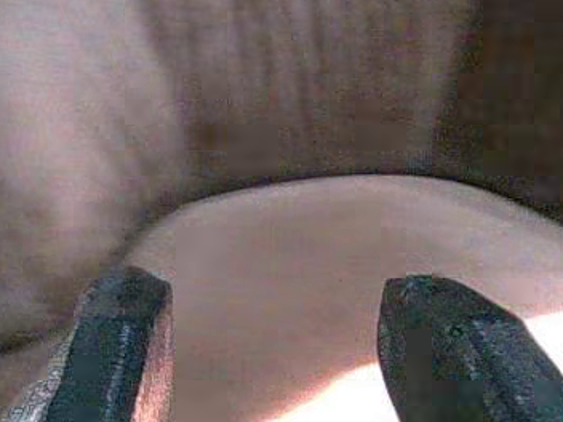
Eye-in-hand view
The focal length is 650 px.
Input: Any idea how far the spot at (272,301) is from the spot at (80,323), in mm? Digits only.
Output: 517
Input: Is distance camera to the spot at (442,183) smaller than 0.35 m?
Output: No.
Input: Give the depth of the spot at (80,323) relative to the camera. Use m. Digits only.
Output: 0.075
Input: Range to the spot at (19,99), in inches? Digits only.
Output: 20.6
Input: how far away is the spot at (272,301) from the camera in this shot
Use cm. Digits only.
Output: 58.7
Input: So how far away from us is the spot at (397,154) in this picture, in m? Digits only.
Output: 0.825
